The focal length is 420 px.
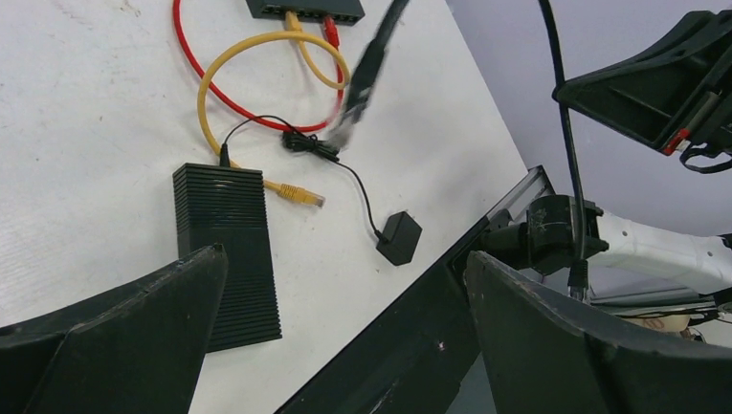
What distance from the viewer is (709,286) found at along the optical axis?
0.52m

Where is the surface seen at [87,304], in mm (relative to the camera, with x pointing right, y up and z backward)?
(-62, -22, -90)

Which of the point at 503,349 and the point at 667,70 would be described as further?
the point at 667,70

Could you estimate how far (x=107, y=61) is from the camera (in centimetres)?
31.4

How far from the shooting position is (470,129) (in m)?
0.68

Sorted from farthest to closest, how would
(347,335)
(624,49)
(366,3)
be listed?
(624,49) > (366,3) > (347,335)

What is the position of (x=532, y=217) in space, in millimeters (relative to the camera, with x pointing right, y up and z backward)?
(205, -13, -513)

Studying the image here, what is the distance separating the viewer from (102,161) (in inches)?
11.52

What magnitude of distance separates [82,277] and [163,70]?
0.593 ft

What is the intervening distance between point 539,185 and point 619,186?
0.13m

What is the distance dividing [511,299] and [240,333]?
9.48 inches

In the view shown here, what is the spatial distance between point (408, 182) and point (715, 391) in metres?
0.48

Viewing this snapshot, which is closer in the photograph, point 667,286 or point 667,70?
point 667,70

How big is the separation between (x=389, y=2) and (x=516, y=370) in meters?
0.62

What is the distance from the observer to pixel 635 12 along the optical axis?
0.64 meters

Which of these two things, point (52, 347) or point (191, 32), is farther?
point (191, 32)

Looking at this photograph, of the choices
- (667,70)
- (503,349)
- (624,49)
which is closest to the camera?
(503,349)

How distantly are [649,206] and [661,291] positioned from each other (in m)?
0.16

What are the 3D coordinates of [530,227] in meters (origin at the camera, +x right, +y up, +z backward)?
(0.203, -0.025, -0.513)

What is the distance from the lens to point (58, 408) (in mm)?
67

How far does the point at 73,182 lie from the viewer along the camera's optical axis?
0.28m

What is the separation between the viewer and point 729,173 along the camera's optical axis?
2.112 feet

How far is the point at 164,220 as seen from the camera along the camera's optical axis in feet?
1.01
